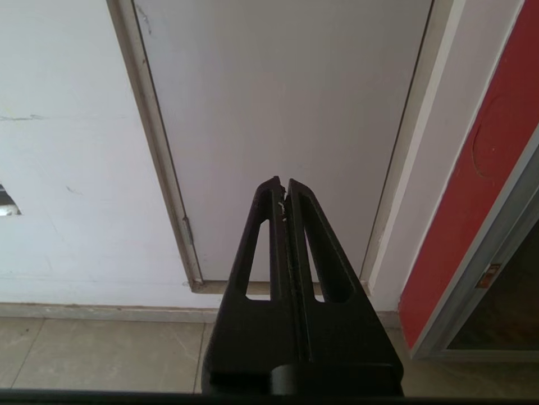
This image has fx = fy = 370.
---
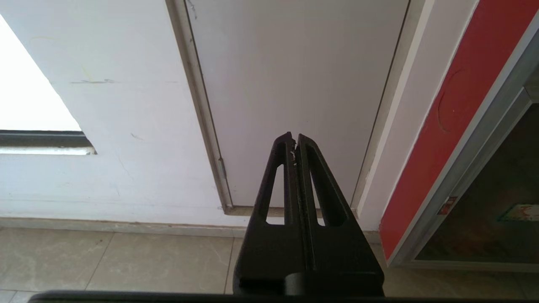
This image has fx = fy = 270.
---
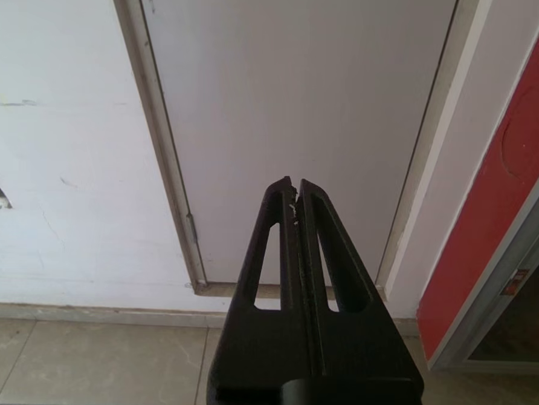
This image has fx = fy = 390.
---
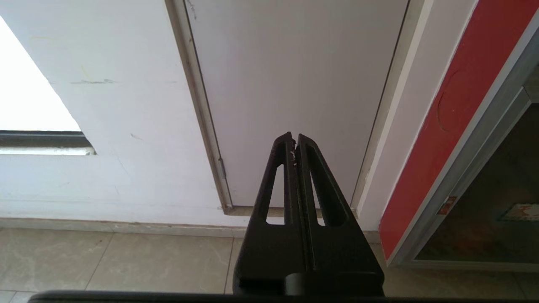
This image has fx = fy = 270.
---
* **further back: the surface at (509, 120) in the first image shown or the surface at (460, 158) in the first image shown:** The surface at (460, 158) in the first image shown.
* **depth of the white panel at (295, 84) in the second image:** 0.770 m.
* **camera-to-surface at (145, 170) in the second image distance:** 1.025 m.
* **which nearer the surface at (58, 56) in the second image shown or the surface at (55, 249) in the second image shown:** The surface at (58, 56) in the second image shown.
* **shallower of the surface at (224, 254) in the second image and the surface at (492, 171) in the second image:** The surface at (492, 171) in the second image.
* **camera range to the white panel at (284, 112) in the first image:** 0.769 m.
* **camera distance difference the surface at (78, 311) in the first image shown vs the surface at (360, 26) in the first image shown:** 0.625 m.
